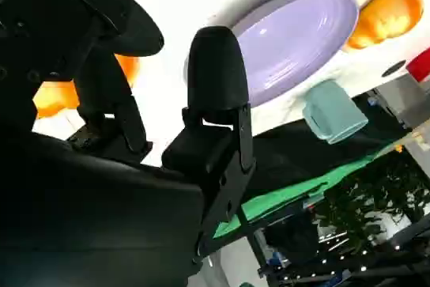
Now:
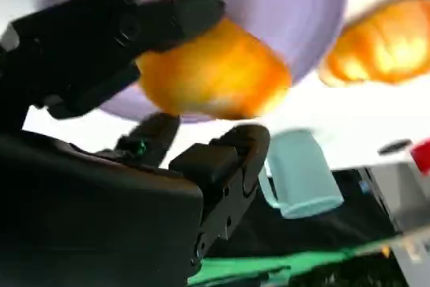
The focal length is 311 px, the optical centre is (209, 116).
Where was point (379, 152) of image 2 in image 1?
[383, 76]
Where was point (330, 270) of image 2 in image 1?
[353, 179]
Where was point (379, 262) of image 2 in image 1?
[394, 158]
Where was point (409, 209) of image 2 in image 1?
[412, 107]
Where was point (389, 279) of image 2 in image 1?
[405, 172]
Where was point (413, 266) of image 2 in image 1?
[424, 153]
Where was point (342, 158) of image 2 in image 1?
[356, 88]
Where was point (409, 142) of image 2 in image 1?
[404, 62]
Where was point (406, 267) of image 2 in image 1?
[419, 156]
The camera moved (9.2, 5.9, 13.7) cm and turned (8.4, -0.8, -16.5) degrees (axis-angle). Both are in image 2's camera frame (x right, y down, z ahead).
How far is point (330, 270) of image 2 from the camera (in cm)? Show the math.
Same point in image 1: (353, 179)
Lens distortion: small
Without the rotation = (353, 179) rotated by (-8.4, 0.8, 16.5) degrees = (334, 270)
Shift in x = 334 - 330 = 4 px, too small to triangulate
Estimated depth: about 349.2 cm
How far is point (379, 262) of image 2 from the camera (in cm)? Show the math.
Same point in image 1: (394, 158)
Lens distortion: small
Without the rotation = (394, 158) rotated by (-8.4, 0.8, 16.5) degrees = (381, 261)
Shift in x = 381 - 379 = 2 px, too small to triangulate
Estimated depth: about 328.6 cm
